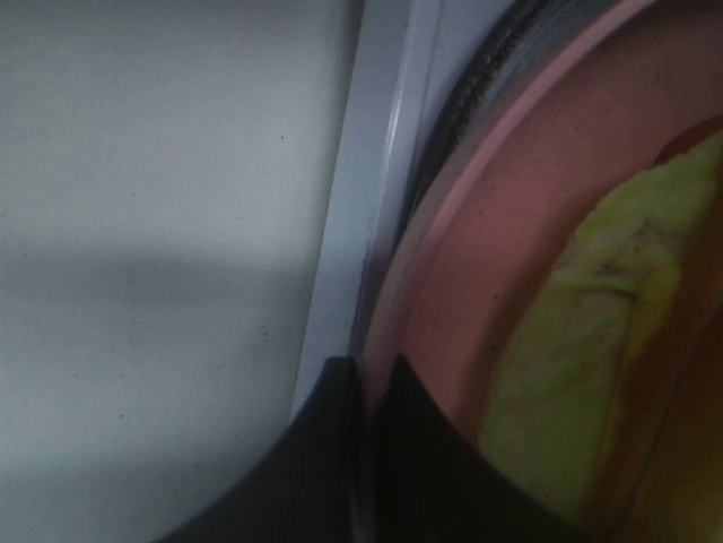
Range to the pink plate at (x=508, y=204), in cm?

12.4

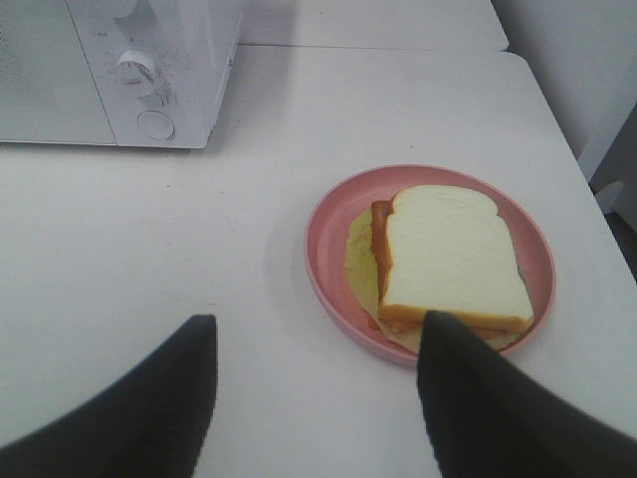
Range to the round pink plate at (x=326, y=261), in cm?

42.8

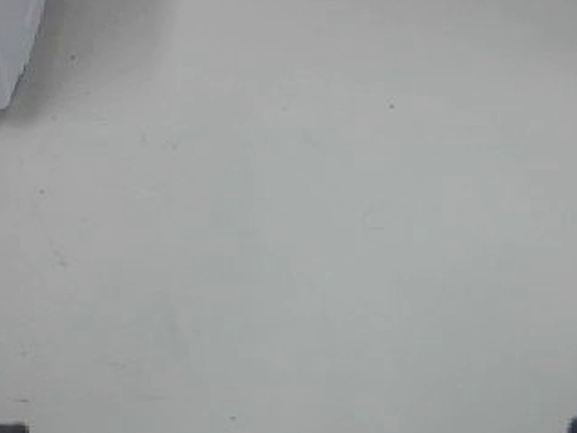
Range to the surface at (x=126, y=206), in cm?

48.9

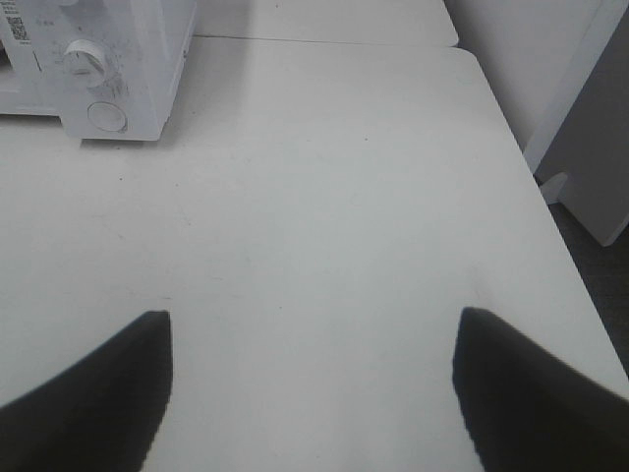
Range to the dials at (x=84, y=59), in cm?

42.7

